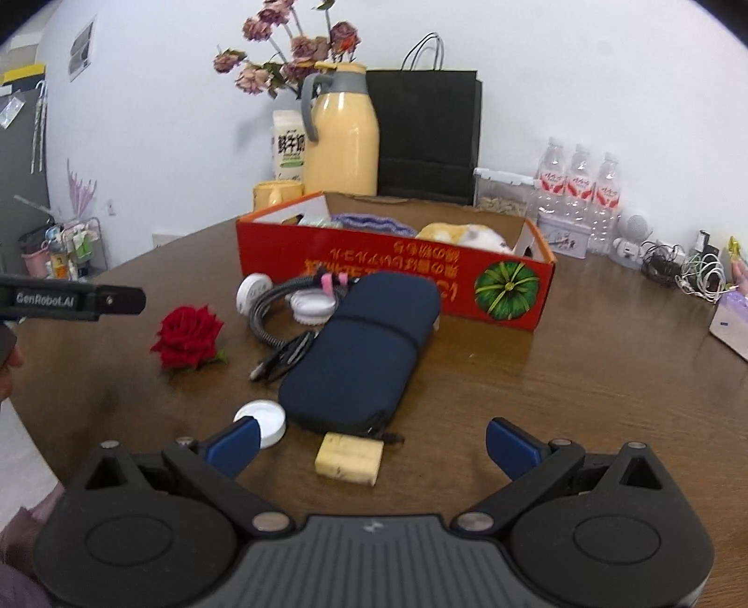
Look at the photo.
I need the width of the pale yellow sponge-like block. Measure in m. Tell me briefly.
About 0.032m.
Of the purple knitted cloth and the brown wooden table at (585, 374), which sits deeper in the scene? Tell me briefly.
It would be the purple knitted cloth.
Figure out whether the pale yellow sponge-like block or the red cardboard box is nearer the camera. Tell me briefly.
The closer one is the pale yellow sponge-like block.
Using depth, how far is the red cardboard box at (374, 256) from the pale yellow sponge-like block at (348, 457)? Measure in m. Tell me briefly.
My estimate is 0.204m.
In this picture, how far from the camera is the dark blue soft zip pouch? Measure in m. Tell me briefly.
Somewhere near 0.203m.
